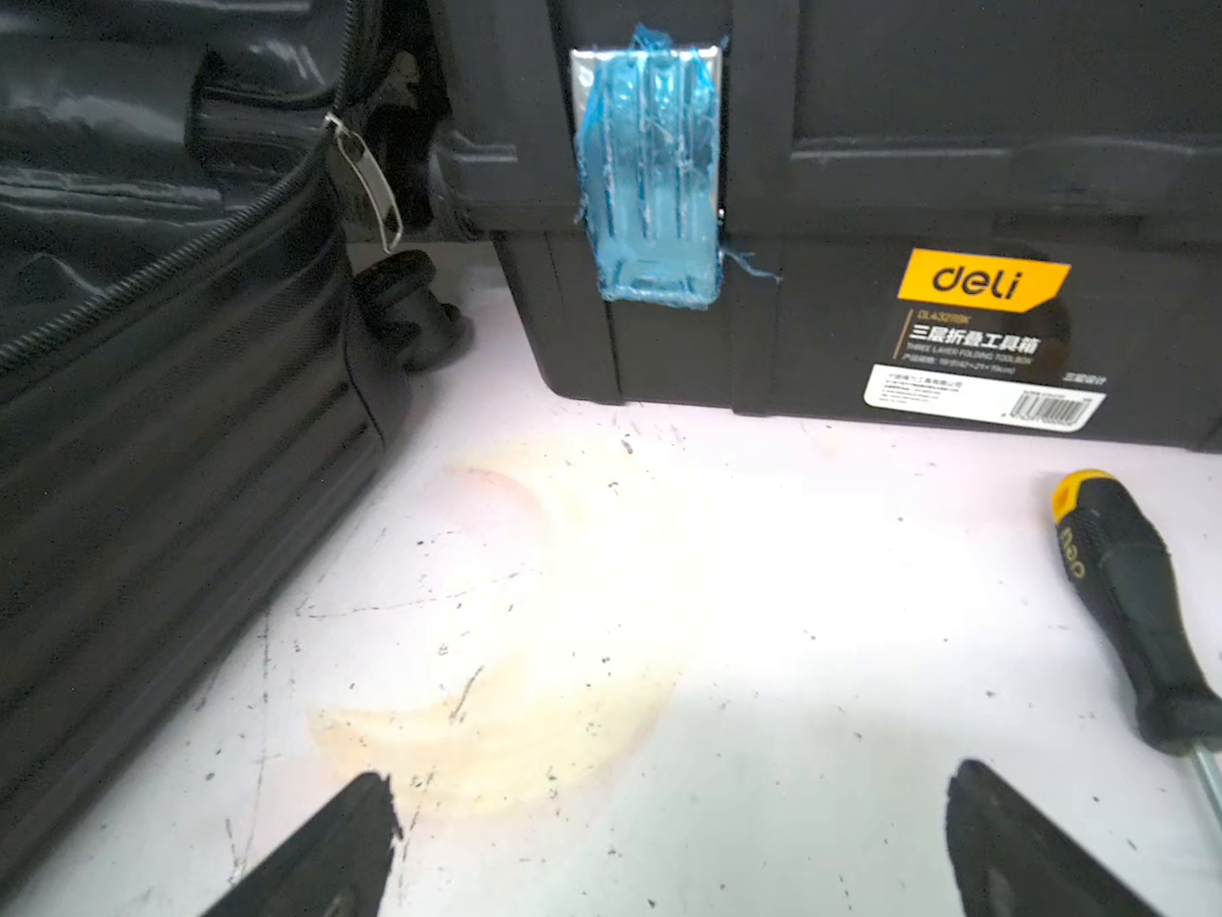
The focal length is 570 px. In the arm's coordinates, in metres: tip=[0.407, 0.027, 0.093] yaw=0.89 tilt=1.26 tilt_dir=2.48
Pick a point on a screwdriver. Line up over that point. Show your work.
Screwdriver: at (1114, 552)
Where the gripper would land: (681, 909)
Error right in the image ≈ 0.141 m
Error up in the image ≈ 0.082 m
Image right, in the arm's axes = (cos(yaw), sin(yaw)) = (cos(0.89), sin(0.89)) = (0.629, 0.777)
Image up, in the arm's axes = (-sin(yaw), cos(yaw)) = (-0.777, 0.629)
Move = error right * image right + error up * image up = 0.141 * (0.629, 0.777) + 0.082 * (-0.777, 0.629) = (0.025, 0.161) m
Goal = tip + move = (0.407, 0.027) + (0.025, 0.161) = (0.432, 0.188) m
Length of the move = sqrt(0.025^2 + 0.161^2) = 0.163 m
Lined up before moving (within 0.02 m)? 0.163 >= 0.02, so no
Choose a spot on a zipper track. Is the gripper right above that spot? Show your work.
Zipper track: at (71, 324)
Where the gripper would land: (681, 909)
Error right in the image ≈ -0.131 m
Error up in the image ≈ 0.079 m
Image right, in the arm's axes = (cos(yaw), sin(yaw)) = (cos(0.89), sin(0.89)) = (0.629, 0.777)
Image up, in the arm's axes = (-sin(yaw), cos(yaw)) = (-0.777, 0.629)
Move = error right * image right + error up * image up = -0.131 * (0.629, 0.777) + 0.079 * (-0.777, 0.629) = (-0.144, -0.052) m
Goal = tip + move = (0.407, 0.027) + (-0.144, -0.052) = (0.263, -0.025) m
Length of the move = sqrt((-0.144)^2 + (-0.052)^2) = 0.153 m
Lined up (within 0.02 m)? 0.153 >= 0.02, so no
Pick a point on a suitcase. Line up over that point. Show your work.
Suitcase: at (138, 394)
Where the gripper would land: (681, 909)
Error right in the image ≈ -0.134 m
Error up in the image ≈ 0.084 m
Image right, in the arm's axes = (cos(yaw), sin(yaw)) = (cos(0.89), sin(0.89)) = (0.629, 0.777)
Image up, in the arm's axes = (-sin(yaw), cos(yaw)) = (-0.777, 0.629)
Move = error right * image right + error up * image up = -0.134 * (0.629, 0.777) + 0.084 * (-0.777, 0.629) = (-0.150, -0.051) m
Goal = tip + move = (0.407, 0.027) + (-0.150, -0.051) = (0.257, -0.024) m
Length of the move = sqrt((-0.150)^2 + (-0.051)^2) = 0.158 m
Lined up before moving (within 0.02 m)? 0.158 >= 0.02, so no
